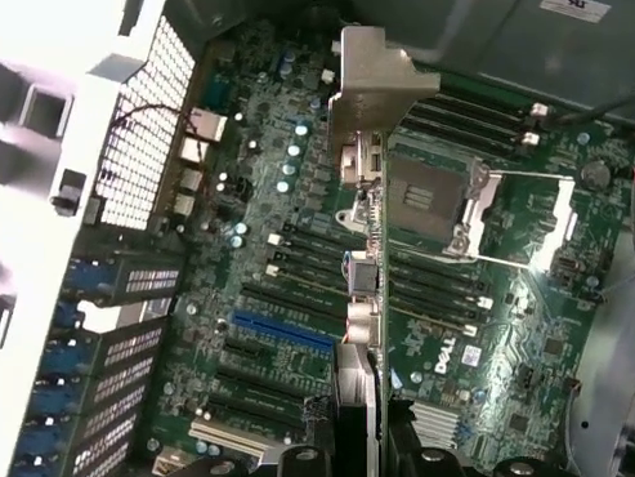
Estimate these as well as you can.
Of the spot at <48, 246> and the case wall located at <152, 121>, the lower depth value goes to the spot at <48, 246>.
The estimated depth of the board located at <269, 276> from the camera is 36 cm.
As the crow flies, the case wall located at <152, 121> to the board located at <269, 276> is 13 cm.
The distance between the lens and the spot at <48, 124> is 36 cm.
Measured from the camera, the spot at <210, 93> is 35 cm away.
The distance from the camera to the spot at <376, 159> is 14 cm.
